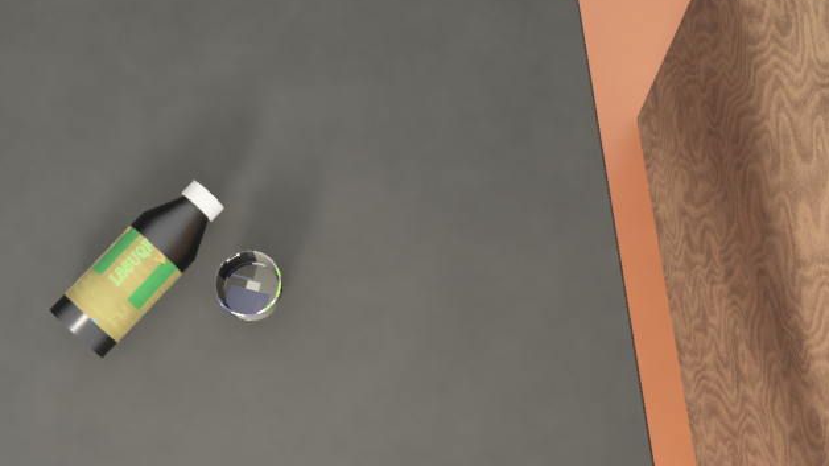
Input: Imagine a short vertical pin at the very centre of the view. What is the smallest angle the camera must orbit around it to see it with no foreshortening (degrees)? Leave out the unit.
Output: 77
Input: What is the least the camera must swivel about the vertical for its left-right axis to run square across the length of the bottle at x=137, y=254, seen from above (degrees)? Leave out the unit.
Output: 43
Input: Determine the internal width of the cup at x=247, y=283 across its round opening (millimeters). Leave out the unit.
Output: 45
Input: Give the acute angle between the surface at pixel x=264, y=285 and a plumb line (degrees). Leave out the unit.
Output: 90
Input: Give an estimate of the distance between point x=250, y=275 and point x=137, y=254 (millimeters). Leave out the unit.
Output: 88
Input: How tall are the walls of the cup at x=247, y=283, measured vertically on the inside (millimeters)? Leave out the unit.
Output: 31
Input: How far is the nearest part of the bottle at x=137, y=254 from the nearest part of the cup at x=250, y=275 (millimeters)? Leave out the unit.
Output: 21
